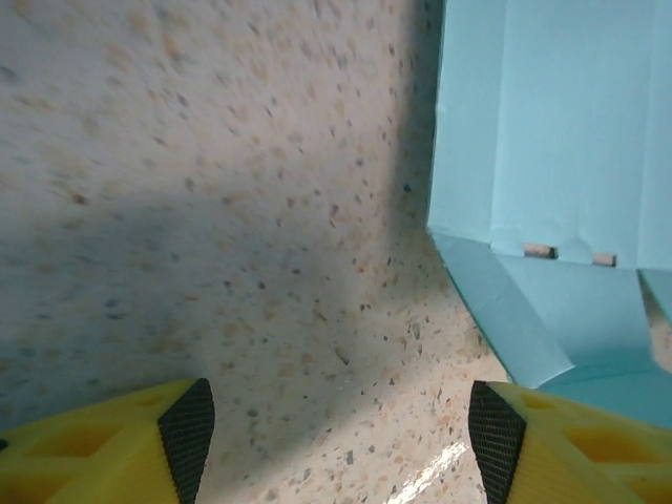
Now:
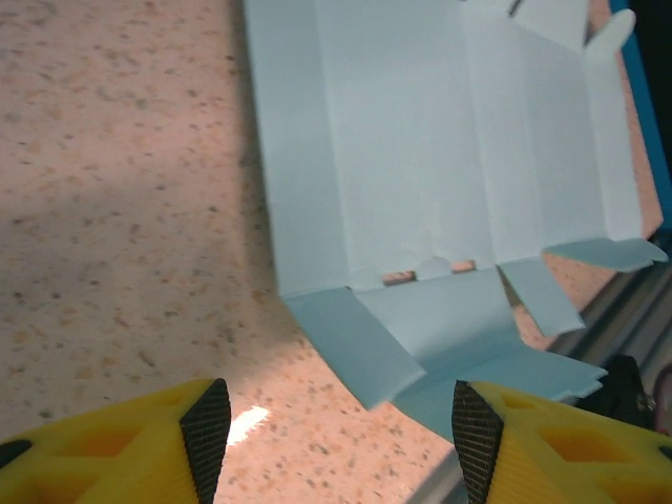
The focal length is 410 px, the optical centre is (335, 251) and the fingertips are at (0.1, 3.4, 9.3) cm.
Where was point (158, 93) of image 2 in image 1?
[359, 50]
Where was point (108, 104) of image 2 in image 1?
[312, 62]
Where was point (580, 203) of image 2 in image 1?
out of view
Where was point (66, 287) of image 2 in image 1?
[271, 275]
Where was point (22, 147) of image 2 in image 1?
[231, 113]
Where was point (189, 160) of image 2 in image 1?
[387, 130]
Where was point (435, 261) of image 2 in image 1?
[578, 244]
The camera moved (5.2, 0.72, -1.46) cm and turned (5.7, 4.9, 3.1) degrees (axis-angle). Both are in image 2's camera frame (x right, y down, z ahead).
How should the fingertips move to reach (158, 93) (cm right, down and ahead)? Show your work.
Match in image 1: (359, 50)
Lens distortion: small
Corrected for the turn = (359, 50) rotated by (-5.7, -4.9, -3.1) degrees = (314, 98)
Disparity in x = 314 − 158 = 156 px
Pixels from centre = 314 − 335 = -21 px
Depth = (focal length × move right − pixels from centre × move ahead) ÷ disparity = (410 × 5.2 − (-21) × (-1.46)) ÷ 156 = (2132 − 30.66) ÷ 156 = 2101.34 ÷ 156 = 13.5 cm
Right of the camera = (x − centre x) × depth ÷ focal length = (158 − 335) × 13.5 ÷ 410 = -5.8 cm
Down from the camera = (y − centre y) × depth ÷ focal length = (93 − 251) × 13.5 ÷ 410 = -5.2 cm
Offset = (right, down, depth) − fingertips = (-5.8, -5.2, 13.5) − (0.1, 3.4, 9.3) = (-5.9, -8.6, 4.2) cm
Between the fingers? no
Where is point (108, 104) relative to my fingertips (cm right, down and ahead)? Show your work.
Match in image 1: (312, 62)
Lens distortion: small
Corrected for the turn = (312, 62) rotated by (-5.7, -4.9, -3.1) degrees = (269, 110)
Disparity in x = 269 − 108 = 161 px
Pixels from centre = 269 − 335 = -66 px
Depth = (focal length × move right − pixels from centre × move ahead) ÷ disparity = (410 × 5.2 − (-66) × (-1.46)) ÷ 161 = (2132 − 96.36) ÷ 161 = 2035.64 ÷ 161 = 12.6 cm
Right of the camera = (x − centre x) × depth ÷ focal length = (108 − 335) × 12.6 ÷ 410 = -7.0 cm
Down from the camera = (y − centre y) × depth ÷ focal length = (104 − 251) × 12.6 ÷ 410 = -4.5 cm
Offset = (right, down, depth) − fingertips = (-7.0, -4.5, 12.6) − (0.1, 3.4, 9.3) = (-7.1, -7.9, 3.3) cm
Between the fingers? no
